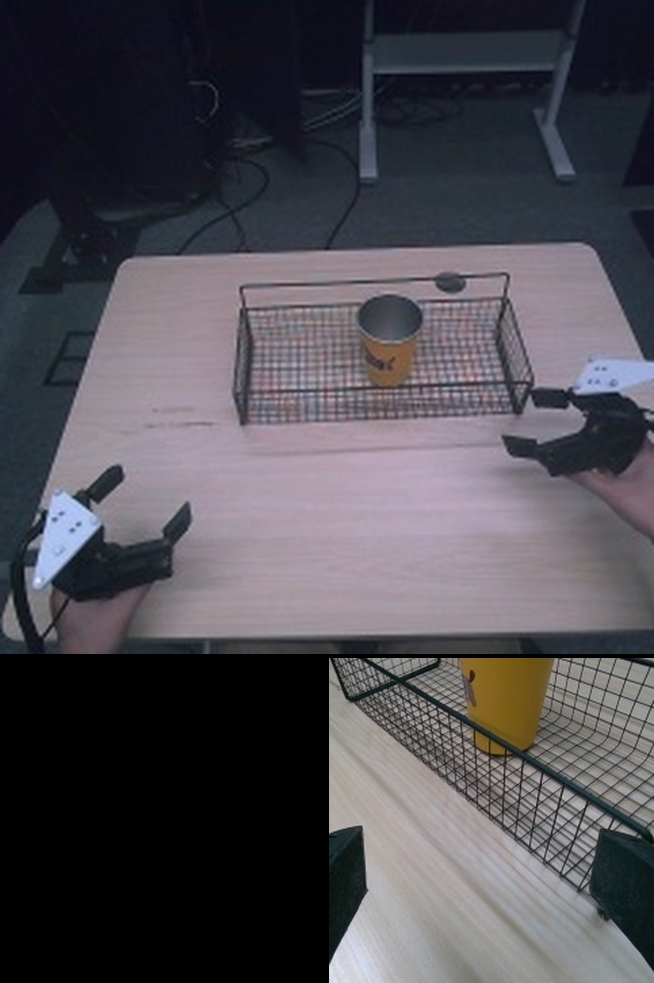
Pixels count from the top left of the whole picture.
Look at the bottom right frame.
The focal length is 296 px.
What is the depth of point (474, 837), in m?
0.217
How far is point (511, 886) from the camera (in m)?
0.189
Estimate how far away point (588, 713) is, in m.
0.303
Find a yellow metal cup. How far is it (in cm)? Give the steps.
Location: (508, 699)
Edges: (467, 703), (542, 703)
Size in the image = 542 - 467 = 75 px
True size: about 6.0 cm
Depth = focal length * true size / size in the image = 296 * 6.0 / 75 = 23.7 cm
